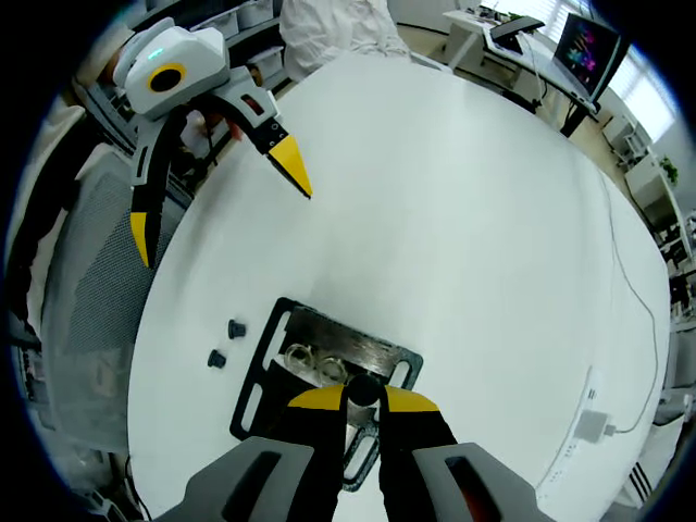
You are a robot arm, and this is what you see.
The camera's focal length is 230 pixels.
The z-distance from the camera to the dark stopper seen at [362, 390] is 0.113 m.
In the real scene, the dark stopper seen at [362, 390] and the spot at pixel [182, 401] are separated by 0.218 m, point to point.
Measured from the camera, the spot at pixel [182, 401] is 0.168 m away.
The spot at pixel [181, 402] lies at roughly 0.167 m from the camera.
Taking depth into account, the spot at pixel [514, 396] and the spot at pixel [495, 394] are 0.027 m apart.
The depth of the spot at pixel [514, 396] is 0.169 m.
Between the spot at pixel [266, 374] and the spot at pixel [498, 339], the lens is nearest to the spot at pixel [266, 374].
